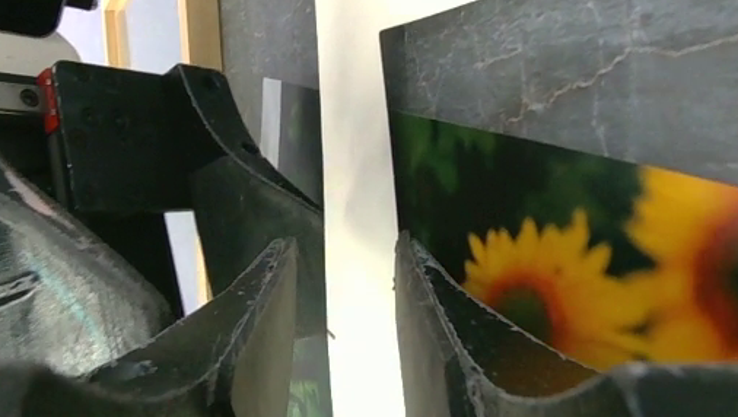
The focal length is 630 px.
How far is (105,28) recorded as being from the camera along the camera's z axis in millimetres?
561

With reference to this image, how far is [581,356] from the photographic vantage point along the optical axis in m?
0.111

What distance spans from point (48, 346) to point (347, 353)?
0.275ft

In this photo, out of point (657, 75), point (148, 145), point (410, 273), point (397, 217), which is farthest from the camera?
point (148, 145)

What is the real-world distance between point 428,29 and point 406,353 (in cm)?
7.2

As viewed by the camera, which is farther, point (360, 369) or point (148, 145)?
point (148, 145)

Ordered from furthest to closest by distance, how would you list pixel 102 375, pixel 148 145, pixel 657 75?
pixel 148 145 → pixel 657 75 → pixel 102 375

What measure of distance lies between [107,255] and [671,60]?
99 mm

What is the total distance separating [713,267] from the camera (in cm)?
8.8

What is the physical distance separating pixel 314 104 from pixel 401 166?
0.184ft

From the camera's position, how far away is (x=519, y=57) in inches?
4.64

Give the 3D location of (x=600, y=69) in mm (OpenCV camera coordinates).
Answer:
(37, -23, 102)

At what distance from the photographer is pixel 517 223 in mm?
123

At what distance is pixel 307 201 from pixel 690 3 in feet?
0.379

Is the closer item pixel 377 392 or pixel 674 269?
pixel 674 269

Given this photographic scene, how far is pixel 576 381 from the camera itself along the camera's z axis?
0.072m

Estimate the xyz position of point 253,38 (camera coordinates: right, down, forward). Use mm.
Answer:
(-47, -68, 249)

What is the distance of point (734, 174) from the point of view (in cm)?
8.5

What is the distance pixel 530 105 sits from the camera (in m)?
0.116

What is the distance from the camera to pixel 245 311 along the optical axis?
0.318 ft

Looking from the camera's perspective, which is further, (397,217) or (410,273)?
(397,217)

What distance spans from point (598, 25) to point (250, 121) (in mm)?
181

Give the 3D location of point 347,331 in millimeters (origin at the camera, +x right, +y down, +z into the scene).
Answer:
(-6, 34, 177)
